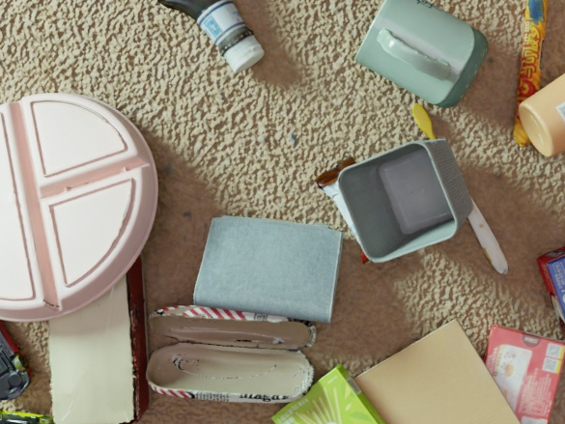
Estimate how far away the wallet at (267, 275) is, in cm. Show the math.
Edge pixels: (202, 256), (337, 276)
Real size parallel to the image plane: about 13.1 cm
Size in pixels = sqrt((337 - 202)^2 + (276 - 256)^2) = 136 px
Focal length: about 890 px
Depth = focal length * real size / size in pixels = 890 * 13.1 / 136 = 85.7 cm
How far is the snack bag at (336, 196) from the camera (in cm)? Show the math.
Edge pixels: (350, 157), (364, 263)
Real size parallel to the image plane: about 10.5 cm
Size in pixels = sqrt((364 - 350)^2 + (263 - 157)^2) = 107 px
Depth = focal length * real size / size in pixels = 890 * 10.5 / 107 = 87.3 cm
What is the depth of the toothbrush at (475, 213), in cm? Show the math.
Edge pixels: (414, 102), (505, 274)
Real size parallel to the image plane: about 19.2 cm
Size in pixels = sqrt((505 - 414)^2 + (274 - 102)^2) = 195 px
Depth = focal length * real size / size in pixels = 890 * 19.2 / 195 = 87.6 cm
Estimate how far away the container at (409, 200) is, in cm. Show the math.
Edge pixels: (347, 222), (462, 177)
Real size parallel to the image plane: about 11.5 cm
Size in pixels = sqrt((462 - 347)^2 + (222 - 177)^2) = 123 px
Depth = focal length * real size / size in pixels = 890 * 11.5 / 123 = 83.2 cm
